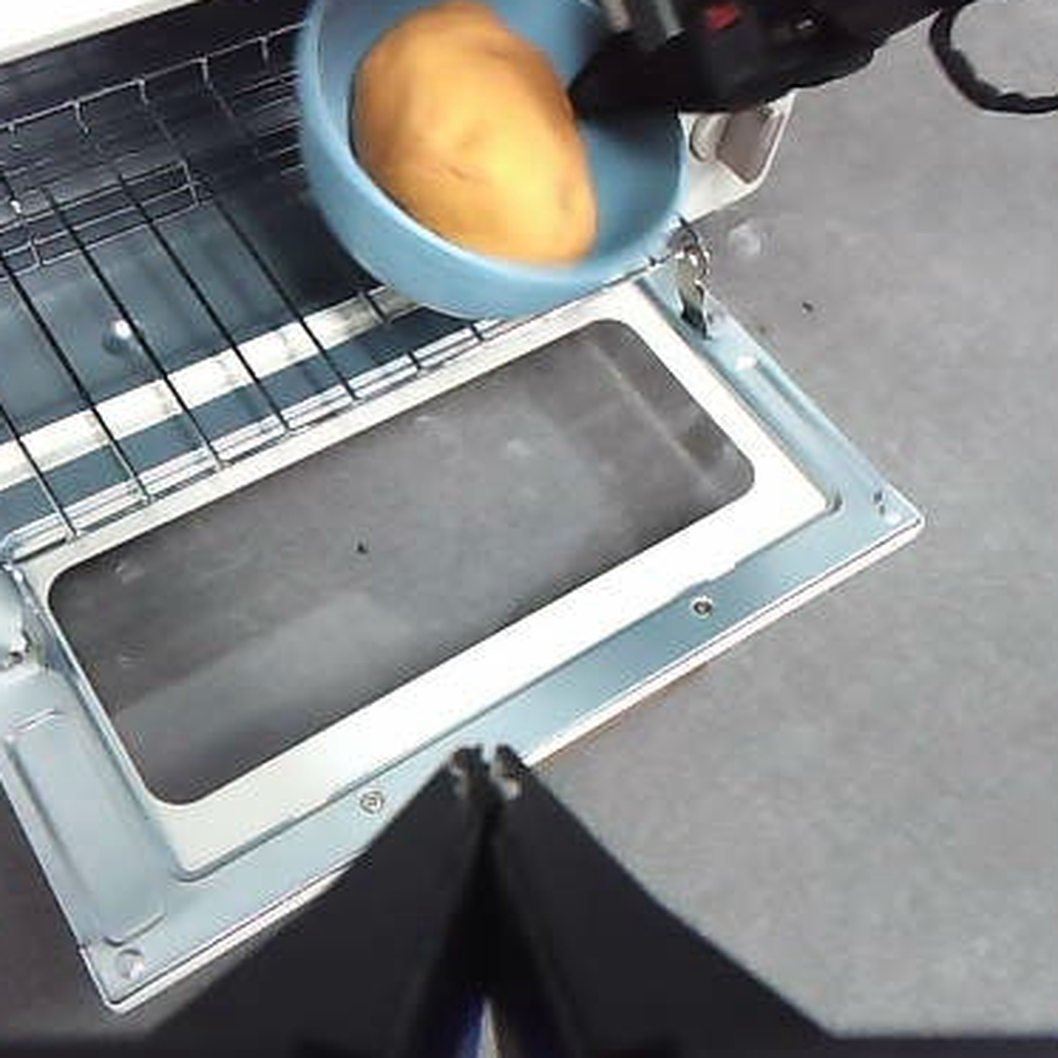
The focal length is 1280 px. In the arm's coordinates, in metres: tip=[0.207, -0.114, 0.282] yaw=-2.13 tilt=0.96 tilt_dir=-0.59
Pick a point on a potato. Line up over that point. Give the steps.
Potato: at (475, 126)
Spot straight below the gripper: below the image
Offset right in the image ≈ 0.003 m
Offset up in the image ≈ 0.276 m
Image right, in the arm's axes = (cos(yaw), sin(yaw)) = (cos(-2.13), sin(-2.13)) = (-0.531, -0.848)
Image up, in the arm's axes = (-sin(yaw), cos(yaw)) = (0.848, -0.531)
Move = offset right · image right + offset up · image up = 0.003 · (-0.531, -0.848) + 0.276 · (0.848, -0.531) = (0.232, -0.149) m
New position = tip + move = (0.207, -0.114) + (0.232, -0.149) = (0.439, -0.263) m
Distance to move = √(0.232² + (-0.149)²) = 0.276 m
Lined up to begin with (within 0.02 m)? 0.276 ≥ 0.02, so no
